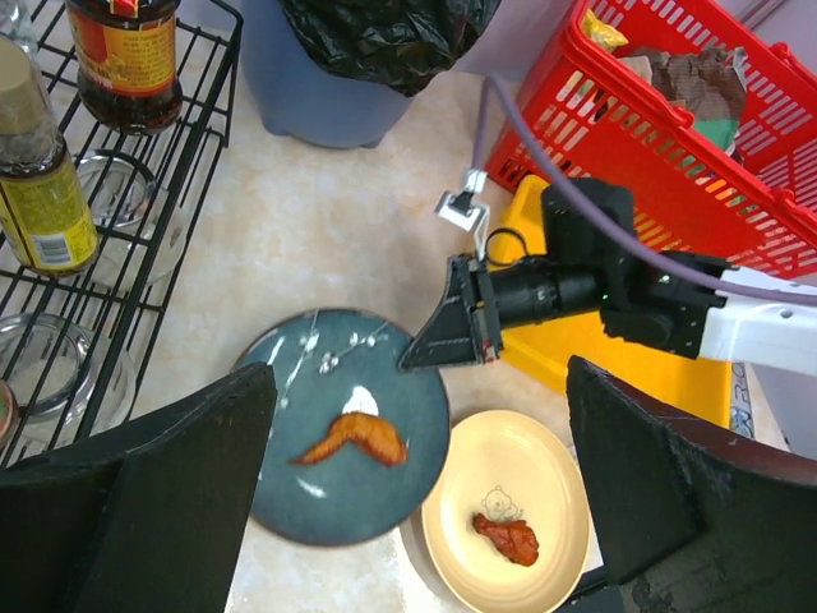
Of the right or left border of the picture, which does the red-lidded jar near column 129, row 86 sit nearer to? left
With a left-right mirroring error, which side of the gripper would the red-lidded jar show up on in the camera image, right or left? right
